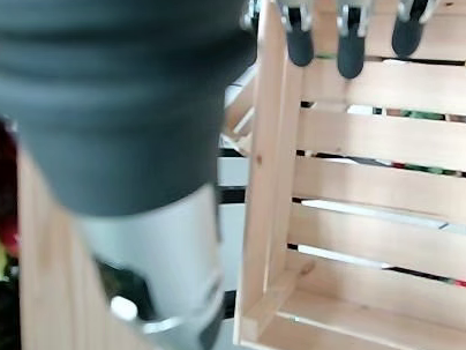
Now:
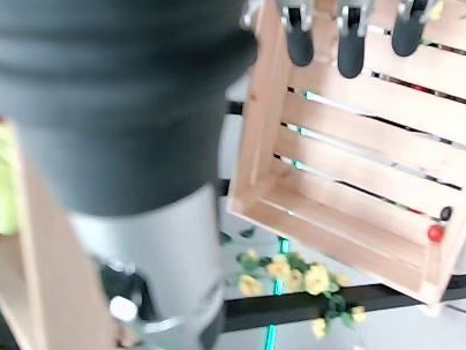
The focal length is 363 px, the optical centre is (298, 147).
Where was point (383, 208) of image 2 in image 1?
[454, 296]
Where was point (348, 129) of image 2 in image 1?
[383, 191]
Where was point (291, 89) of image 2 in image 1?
[301, 152]
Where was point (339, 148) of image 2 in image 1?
[375, 218]
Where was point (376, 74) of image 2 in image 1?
[408, 113]
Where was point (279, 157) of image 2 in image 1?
[296, 247]
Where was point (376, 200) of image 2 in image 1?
[443, 285]
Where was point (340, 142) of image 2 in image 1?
[375, 210]
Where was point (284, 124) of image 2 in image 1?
[297, 199]
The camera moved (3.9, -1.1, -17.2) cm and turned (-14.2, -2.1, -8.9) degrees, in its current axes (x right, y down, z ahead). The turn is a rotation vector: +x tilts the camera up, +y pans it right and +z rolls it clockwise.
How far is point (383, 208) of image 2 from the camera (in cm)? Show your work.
Same point in image 1: (454, 296)
Lens distortion: small
With the camera's turn undone = (454, 296) rotated by (14.2, 2.1, 8.9) degrees = (441, 222)
Shift in x = 441 - 383 = 58 px
Pixels from centre = 441 - 298 = 143 px
Depth = (focal length * move right - pixels from centre * move ahead) / shift = (363 * 3.9 - 143 * (-17.2)) / 58 = (1415.7 - (-2459.6)) / 58 = 3875.3 / 58 = 66.8 cm
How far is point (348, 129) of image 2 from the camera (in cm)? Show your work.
Same point in image 1: (383, 191)
Lens distortion: small
With the camera's turn undone = (383, 191) rotated by (14.2, 2.1, 8.9) degrees = (396, 115)
Shift in x = 396 - 348 = 48 px
Pixels from centre = 396 - 298 = 98 px
Depth = (focal length * move right - pixels from centre * move ahead) / shift = (363 * 3.9 - 98 * (-17.2)) / 48 = (1415.7 - (-1685.6)) / 48 = 3101.3 / 48 = 64.6 cm
